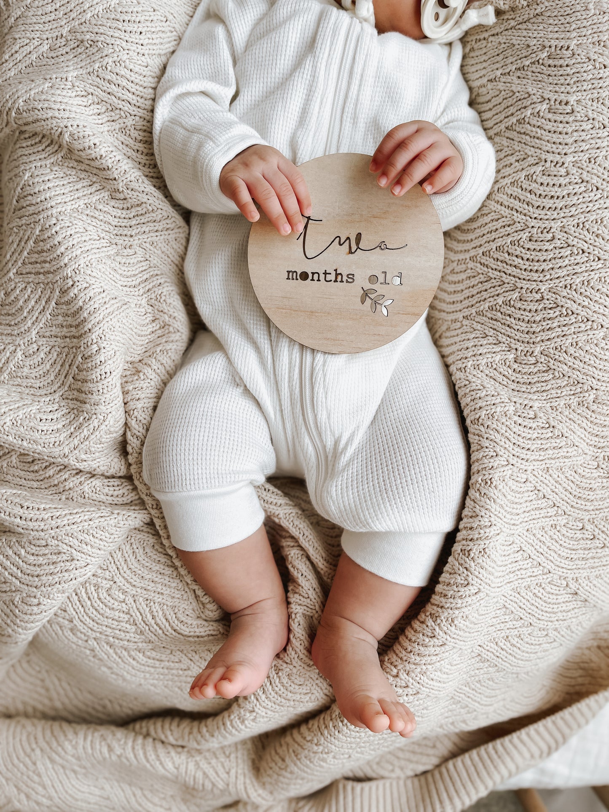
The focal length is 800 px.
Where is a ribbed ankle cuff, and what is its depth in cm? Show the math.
Pixel: (211, 515)
Edges: (166, 521), (263, 511)
Span in pixels = √((263 − 166)² + (521 − 511)²) = 98 px
True span ≈ 5.0 cm
Distance = focal length × true span / span in pixels = 800 × 5.0 / 98 = 40.8 cm
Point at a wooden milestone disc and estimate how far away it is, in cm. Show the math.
Pixel: (348, 260)
Edges: (282, 330), (420, 187)
Span in pixels = √((420 − 282)² + (330 − 187)²) = 199 px
True span ≈ 10.3 cm
Distance = focal length × true span / span in pixels = 800 × 10.3 / 199 = 41.4 cm
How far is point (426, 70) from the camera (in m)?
0.448
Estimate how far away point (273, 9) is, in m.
0.454
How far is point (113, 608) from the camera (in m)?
0.431
